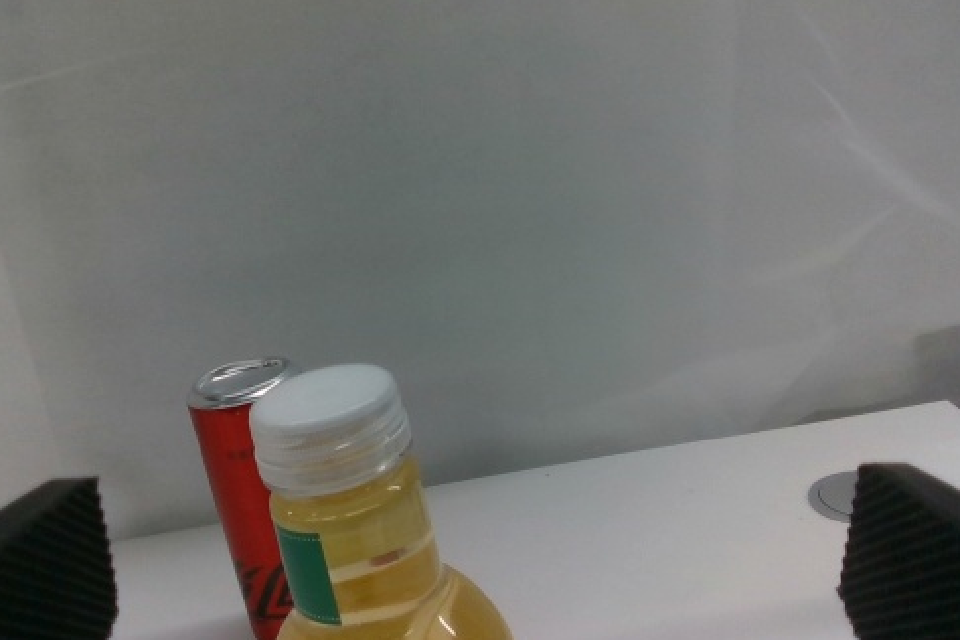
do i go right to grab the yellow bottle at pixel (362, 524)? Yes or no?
No

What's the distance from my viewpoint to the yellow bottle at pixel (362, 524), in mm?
217 mm

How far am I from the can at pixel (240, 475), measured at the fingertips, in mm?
332 mm

